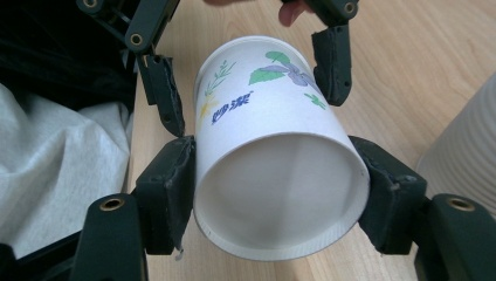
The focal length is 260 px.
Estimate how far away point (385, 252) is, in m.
0.07
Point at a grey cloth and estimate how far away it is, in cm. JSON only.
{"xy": [64, 145], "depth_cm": 22.4}
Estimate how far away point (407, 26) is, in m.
0.28
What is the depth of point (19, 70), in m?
0.24
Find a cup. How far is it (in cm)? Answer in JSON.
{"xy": [281, 192], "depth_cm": 7.5}
